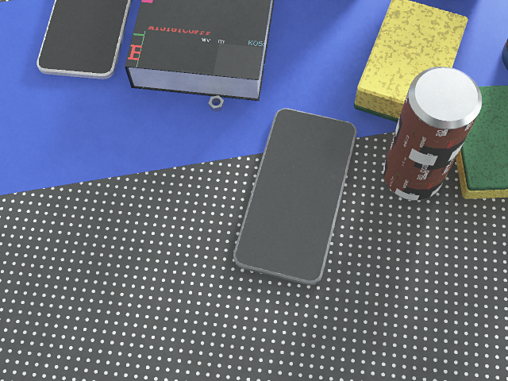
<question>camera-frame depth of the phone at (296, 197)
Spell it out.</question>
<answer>Six hundred seventeen millimetres</answer>
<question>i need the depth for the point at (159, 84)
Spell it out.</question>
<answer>Six hundred sixty-nine millimetres</answer>
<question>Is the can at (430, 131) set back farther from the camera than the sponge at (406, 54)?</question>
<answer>No</answer>
